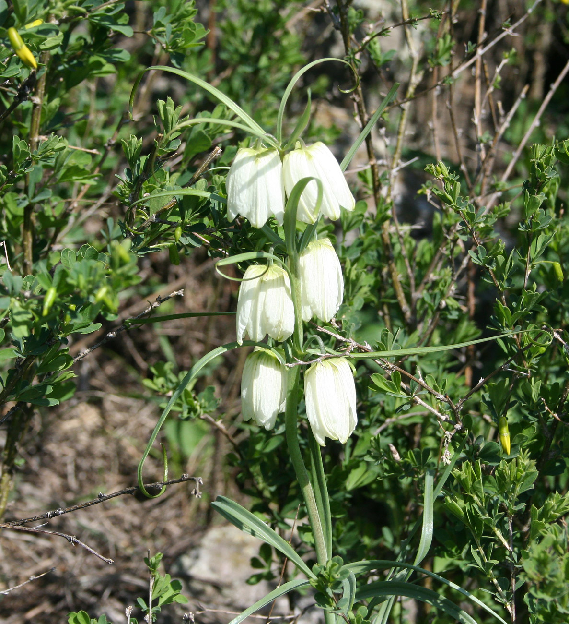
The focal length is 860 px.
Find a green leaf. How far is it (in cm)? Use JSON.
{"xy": [259, 530], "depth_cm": 46.8}
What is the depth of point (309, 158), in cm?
41.9
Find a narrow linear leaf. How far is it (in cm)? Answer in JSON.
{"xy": [432, 348], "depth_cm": 43.3}
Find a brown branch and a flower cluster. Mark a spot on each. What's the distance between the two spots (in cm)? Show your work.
Brown branch: pixel (106, 497), depth ≈ 49.7 cm
Flower cluster: pixel (273, 287), depth ≈ 42.6 cm
Gap in the image plane ≈ 15.4 cm
Depth gap = 49.7 − 42.6 = 7.1 cm
Distance = √(gap in the image plane² + depth gap²) = √(15.4² + 7.1²) = 17.0 cm
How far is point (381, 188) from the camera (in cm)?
63.6
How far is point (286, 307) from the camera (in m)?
0.428
